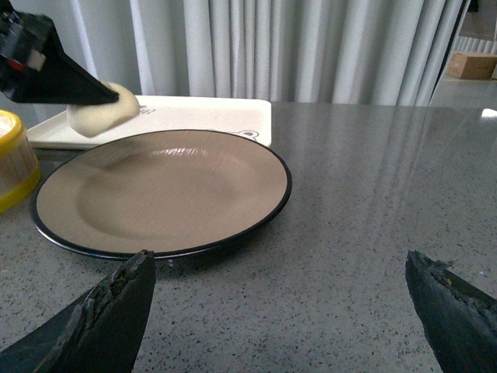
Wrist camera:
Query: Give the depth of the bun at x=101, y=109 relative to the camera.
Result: It's about 29.0 cm away.
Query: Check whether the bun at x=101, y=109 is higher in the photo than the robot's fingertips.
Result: Yes.
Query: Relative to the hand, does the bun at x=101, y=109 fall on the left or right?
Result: Left for the bun at x=101, y=109.
